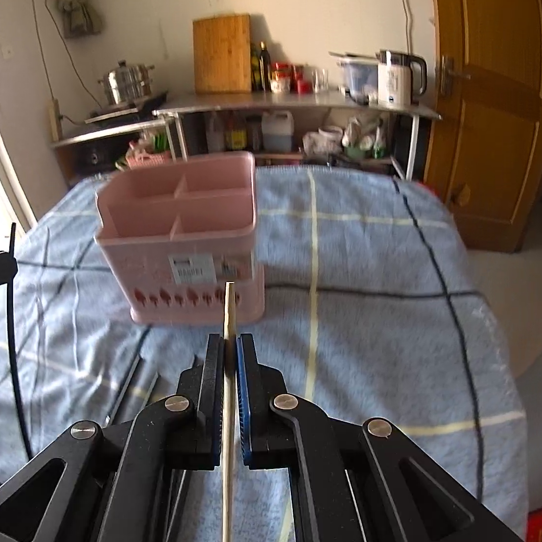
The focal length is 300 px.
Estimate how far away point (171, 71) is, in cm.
140.3
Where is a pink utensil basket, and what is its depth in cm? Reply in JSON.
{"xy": [175, 236], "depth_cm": 24.2}
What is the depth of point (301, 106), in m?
1.028
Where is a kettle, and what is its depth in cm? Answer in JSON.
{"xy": [395, 73], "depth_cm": 81.5}
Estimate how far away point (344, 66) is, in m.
1.058
